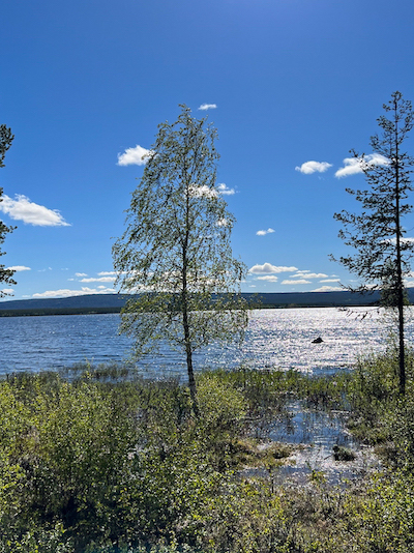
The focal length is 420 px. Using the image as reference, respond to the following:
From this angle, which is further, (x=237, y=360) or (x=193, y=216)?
(x=237, y=360)

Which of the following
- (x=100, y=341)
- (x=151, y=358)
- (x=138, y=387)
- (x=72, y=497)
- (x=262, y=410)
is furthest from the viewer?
(x=100, y=341)

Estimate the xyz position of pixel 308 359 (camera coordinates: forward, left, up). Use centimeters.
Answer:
(4651, -1133, -920)

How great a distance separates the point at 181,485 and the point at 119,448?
4.18 feet

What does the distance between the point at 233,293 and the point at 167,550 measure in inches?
363

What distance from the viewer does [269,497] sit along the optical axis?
8.77 meters

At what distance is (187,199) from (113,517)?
1008 centimetres

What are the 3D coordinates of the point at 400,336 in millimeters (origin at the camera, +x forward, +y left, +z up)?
(16808, -7833, -2411)

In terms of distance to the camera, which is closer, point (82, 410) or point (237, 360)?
point (82, 410)

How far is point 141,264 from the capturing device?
14586 millimetres

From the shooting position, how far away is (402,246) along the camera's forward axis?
1730 cm

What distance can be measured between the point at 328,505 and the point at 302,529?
4.44ft

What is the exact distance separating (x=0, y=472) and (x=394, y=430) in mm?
9814

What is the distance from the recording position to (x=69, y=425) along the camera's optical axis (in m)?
8.49

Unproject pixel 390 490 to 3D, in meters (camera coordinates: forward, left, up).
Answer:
(7.14, -3.11, -3.60)

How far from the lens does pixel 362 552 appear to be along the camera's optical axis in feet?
22.1

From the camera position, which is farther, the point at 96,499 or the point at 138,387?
the point at 138,387

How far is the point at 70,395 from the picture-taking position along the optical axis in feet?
31.2

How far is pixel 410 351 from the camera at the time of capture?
75.1 feet

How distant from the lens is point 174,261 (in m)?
14.8

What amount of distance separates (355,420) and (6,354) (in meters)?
49.7

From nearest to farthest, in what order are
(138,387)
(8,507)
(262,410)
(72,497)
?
1. (8,507)
2. (72,497)
3. (262,410)
4. (138,387)

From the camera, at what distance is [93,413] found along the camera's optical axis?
870 cm
